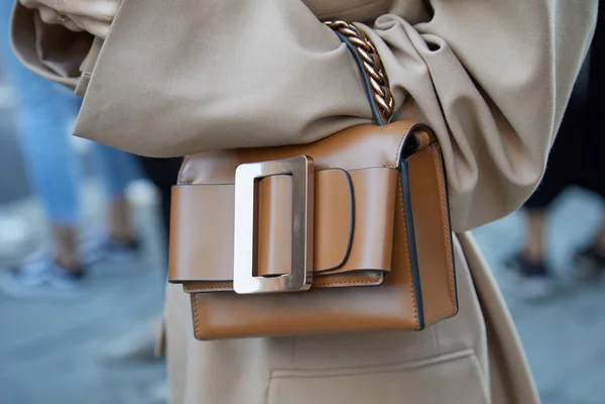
the leather handbag at (318, 227) breadth ... 11 inches.
the silver hardware at (298, 225) breadth ... 3 inches.
farther item, the shoe at (108, 249) vs the leather handbag at (318, 227) ... The shoe.
the silver hardware at (298, 225) depth value ... 44 inches.
